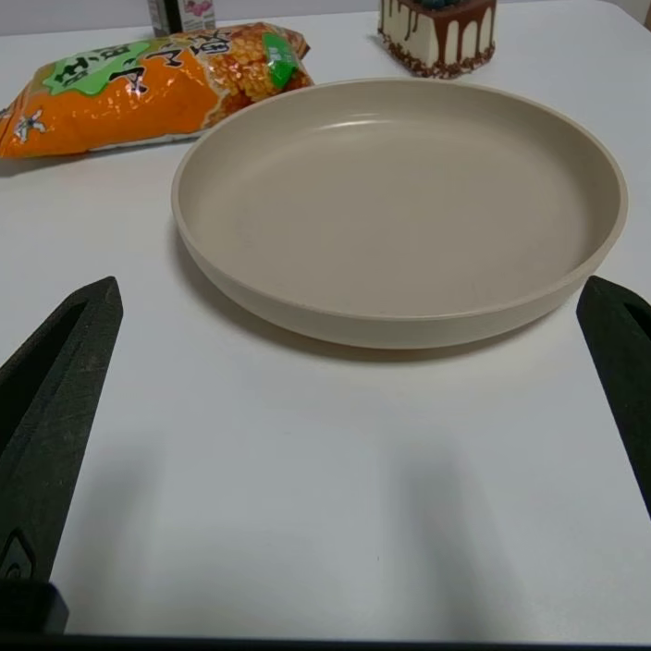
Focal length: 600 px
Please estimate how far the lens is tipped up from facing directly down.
47 deg.
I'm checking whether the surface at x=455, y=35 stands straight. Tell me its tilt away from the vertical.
7 deg.
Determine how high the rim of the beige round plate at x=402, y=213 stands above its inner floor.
2.7 cm.
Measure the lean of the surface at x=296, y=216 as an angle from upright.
87 deg.
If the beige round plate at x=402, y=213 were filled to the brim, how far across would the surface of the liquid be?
20.5 cm.
